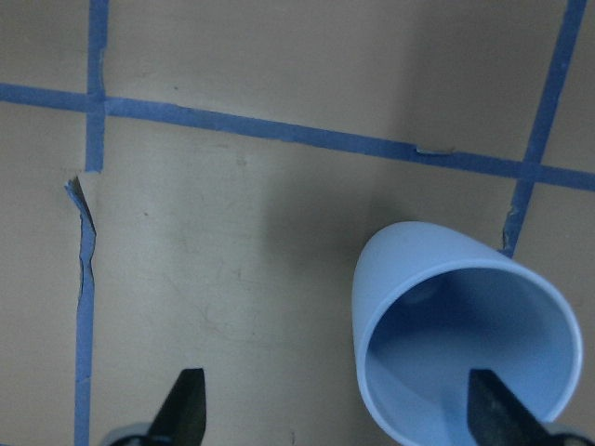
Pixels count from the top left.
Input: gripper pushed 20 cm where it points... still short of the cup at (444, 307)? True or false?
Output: false
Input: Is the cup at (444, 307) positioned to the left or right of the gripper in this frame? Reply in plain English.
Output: To grasp the cup at (444, 307), the jaws have to slide right.
